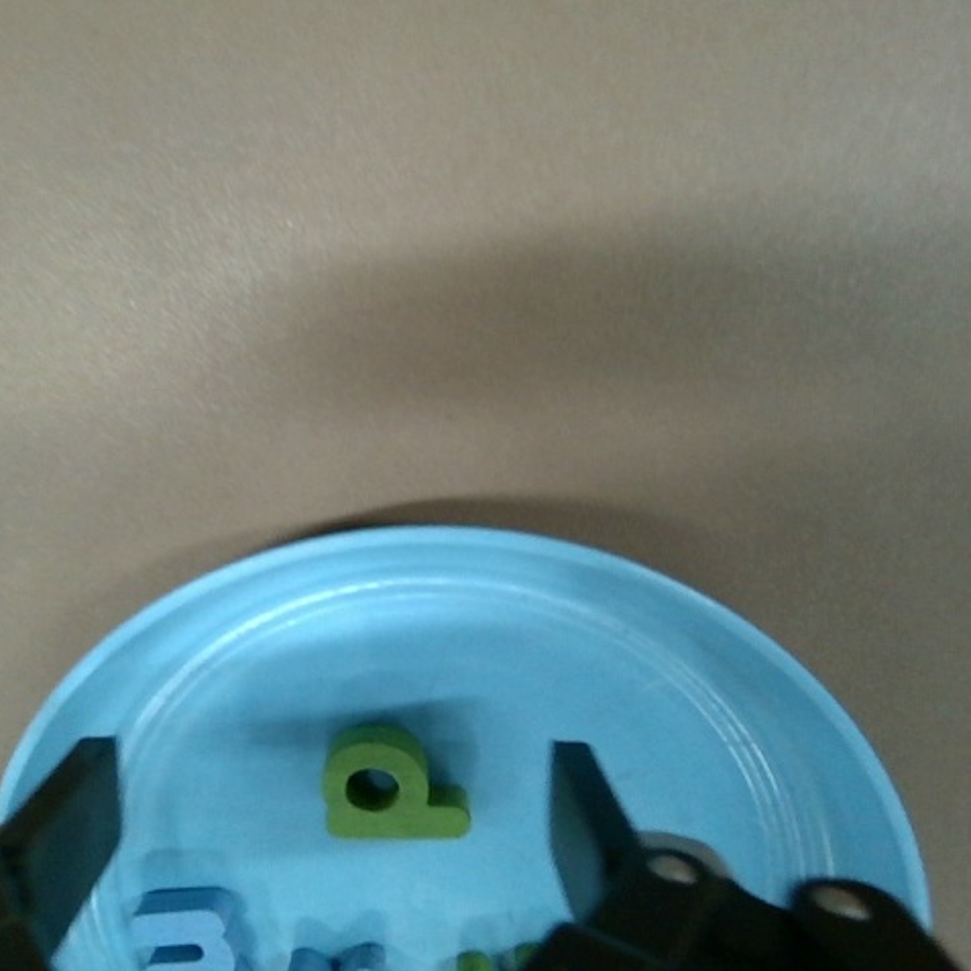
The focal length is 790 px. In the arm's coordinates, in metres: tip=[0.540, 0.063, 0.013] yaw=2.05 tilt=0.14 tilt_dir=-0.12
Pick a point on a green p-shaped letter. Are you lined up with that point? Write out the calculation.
Green p-shaped letter: at (387, 786)
Going straight down, the gripper lands at: (338, 768)
Offset right in the image ≈ 0.010 m
Offset up in the image ≈ -0.009 m
Image right, in the arm's axes = (cos(yaw), sin(yaw)) = (cos(2.05), sin(2.05)) = (-0.461, 0.887)
Image up, in the arm's axes = (-sin(yaw), cos(yaw)) = (-0.887, -0.461)
Move = offset right · image right + offset up · image up = 0.010 · (-0.461, 0.887) + (-0.009) · (-0.887, -0.461) = (0.003, 0.013) m
New position = tip + move = (0.540, 0.063) + (0.003, 0.013) = (0.543, 0.076) m
Length of the move = √(0.003² + 0.013²) = 0.013 m
Lined up (within 0.02 m)? 0.013 < 0.02, so yes
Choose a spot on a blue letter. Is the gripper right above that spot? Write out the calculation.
Blue letter: at (190, 937)
Going straight down, the gripper lands at: (338, 768)
Offset right in the image ≈ -0.038 m
Offset up in the image ≈ -0.048 m
Image right, in the arm's axes = (cos(yaw), sin(yaw)) = (cos(2.05), sin(2.05)) = (-0.461, 0.887)
Image up, in the arm's axes = (-sin(yaw), cos(yaw)) = (-0.887, -0.461)
Move = offset right · image right + offset up · image up = -0.038 · (-0.461, 0.887) + (-0.048) · (-0.887, -0.461) = (0.060, -0.012) m
New position = tip + move = (0.540, 0.063) + (0.060, -0.012) = (0.600, 0.051) m
Length of the move = √(0.060² + (-0.012)²) = 0.061 m
Lined up (within 0.02 m)? 0.061 ≥ 0.02, so no
